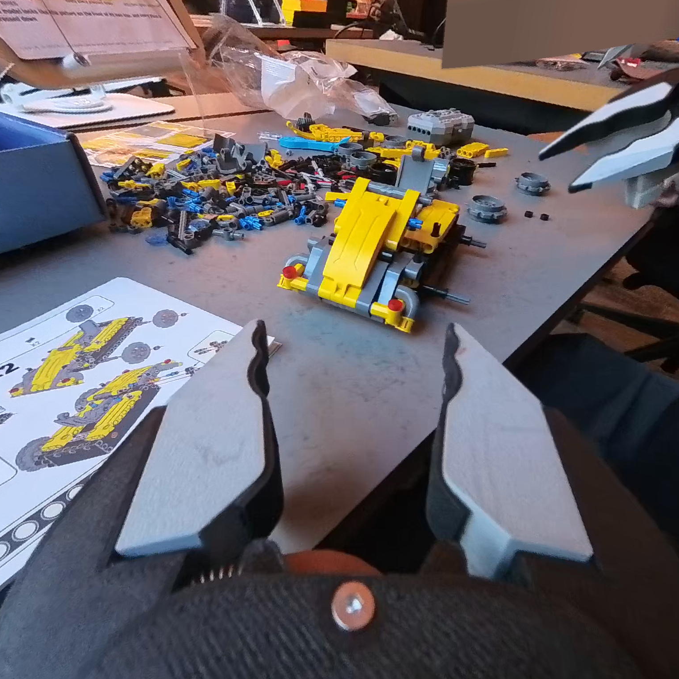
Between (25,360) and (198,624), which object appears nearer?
(198,624)

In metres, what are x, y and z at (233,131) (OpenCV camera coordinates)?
(-0.147, -0.292, 0.531)

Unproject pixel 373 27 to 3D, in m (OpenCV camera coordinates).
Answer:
(0.362, -3.138, 3.763)

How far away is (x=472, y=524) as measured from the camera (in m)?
0.063

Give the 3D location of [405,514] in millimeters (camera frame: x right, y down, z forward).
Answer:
(28, 73, 143)

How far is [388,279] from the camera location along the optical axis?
0.662 feet

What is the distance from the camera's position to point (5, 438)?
147 millimetres

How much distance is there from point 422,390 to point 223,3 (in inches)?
89.38

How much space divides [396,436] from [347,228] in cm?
11.7

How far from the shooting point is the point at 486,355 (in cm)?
10.7

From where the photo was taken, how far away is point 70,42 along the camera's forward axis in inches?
16.89

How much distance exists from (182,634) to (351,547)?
0.101m

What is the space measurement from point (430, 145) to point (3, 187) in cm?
44.8

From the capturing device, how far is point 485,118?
2.188ft

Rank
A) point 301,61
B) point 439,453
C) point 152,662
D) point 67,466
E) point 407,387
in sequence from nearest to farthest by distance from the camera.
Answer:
1. point 152,662
2. point 439,453
3. point 67,466
4. point 407,387
5. point 301,61

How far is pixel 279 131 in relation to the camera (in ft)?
1.790

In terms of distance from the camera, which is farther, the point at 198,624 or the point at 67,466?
the point at 67,466

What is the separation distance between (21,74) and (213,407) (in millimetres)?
500

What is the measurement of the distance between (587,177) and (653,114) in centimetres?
8.9

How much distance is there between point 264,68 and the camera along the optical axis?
1.600ft

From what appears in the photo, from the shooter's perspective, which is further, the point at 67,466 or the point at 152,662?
the point at 67,466

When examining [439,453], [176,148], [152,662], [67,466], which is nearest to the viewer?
[152,662]

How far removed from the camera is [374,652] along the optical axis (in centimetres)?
4.3
